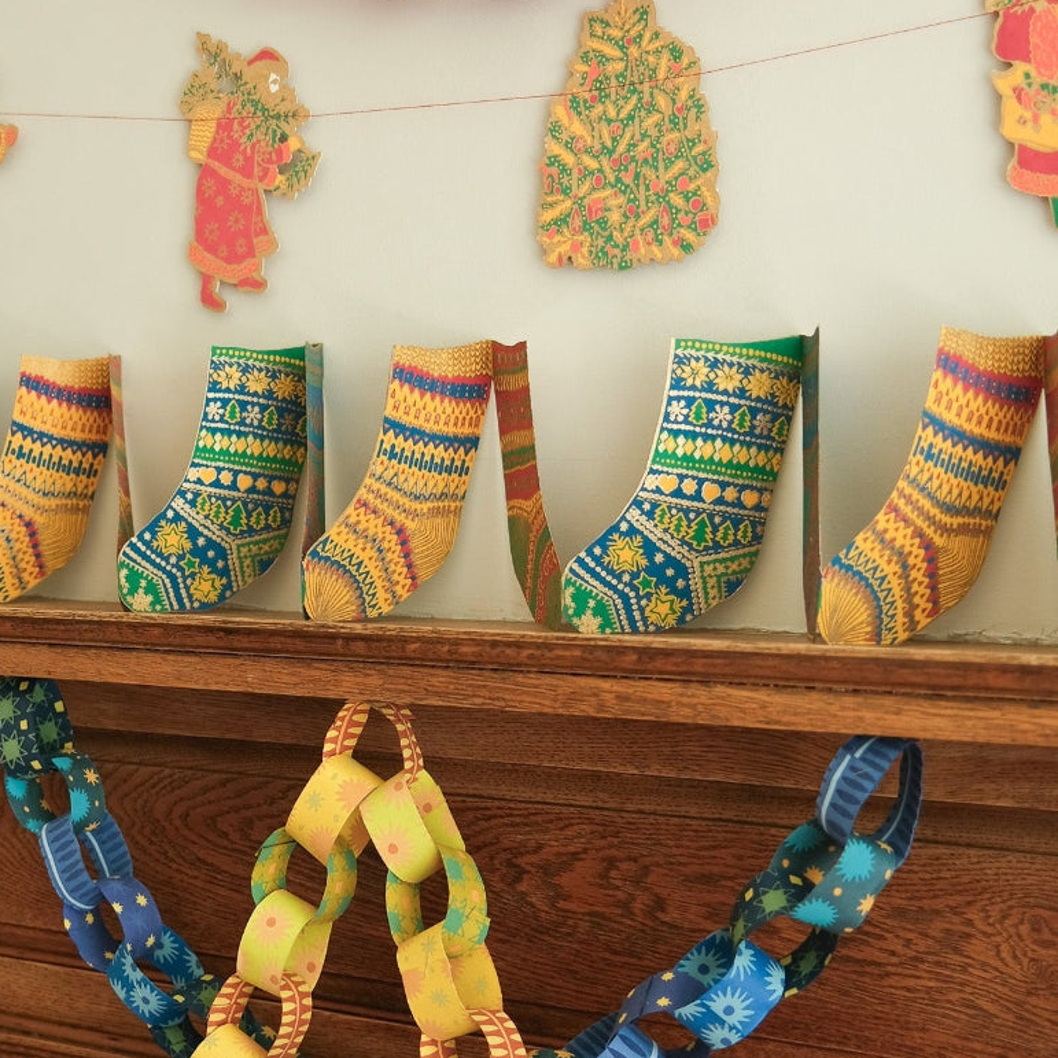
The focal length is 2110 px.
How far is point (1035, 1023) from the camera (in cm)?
124.5
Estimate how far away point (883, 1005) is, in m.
1.285
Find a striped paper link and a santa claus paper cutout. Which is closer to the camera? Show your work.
Striped paper link: pixel (865, 782), depth ≈ 116.8 cm
Santa claus paper cutout: pixel (239, 161), depth ≈ 147.3 cm
Comparison: 116.8 < 147.3
Closer to the camera: striped paper link
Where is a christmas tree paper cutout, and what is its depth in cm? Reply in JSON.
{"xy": [629, 148], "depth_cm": 135.4}
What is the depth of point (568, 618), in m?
1.270
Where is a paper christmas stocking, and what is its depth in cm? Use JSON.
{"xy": [937, 494], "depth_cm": 121.3}
